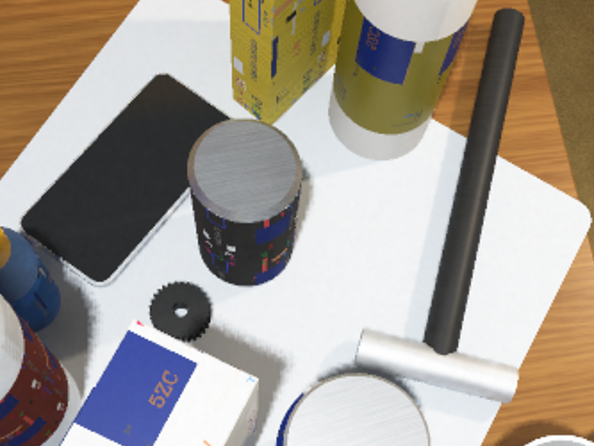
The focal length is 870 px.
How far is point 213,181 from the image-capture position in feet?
1.663

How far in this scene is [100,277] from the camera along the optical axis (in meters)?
0.600

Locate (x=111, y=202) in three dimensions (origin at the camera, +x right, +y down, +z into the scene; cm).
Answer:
(-12.7, -1.3, 62.2)

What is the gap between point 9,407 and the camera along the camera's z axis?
0.440 m

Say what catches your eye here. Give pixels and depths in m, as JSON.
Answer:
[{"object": "gear", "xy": [181, 300], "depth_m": 0.590}, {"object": "phone", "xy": [122, 182], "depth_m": 0.628}]

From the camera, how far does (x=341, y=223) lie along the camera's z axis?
2.080 ft

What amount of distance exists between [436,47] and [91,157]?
0.257 metres

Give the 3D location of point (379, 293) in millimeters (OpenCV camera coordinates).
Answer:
(58, 50, 615)

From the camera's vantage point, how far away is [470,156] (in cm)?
63.7

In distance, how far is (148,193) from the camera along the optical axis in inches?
24.64

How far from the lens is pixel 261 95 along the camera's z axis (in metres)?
0.628

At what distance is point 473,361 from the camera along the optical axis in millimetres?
573
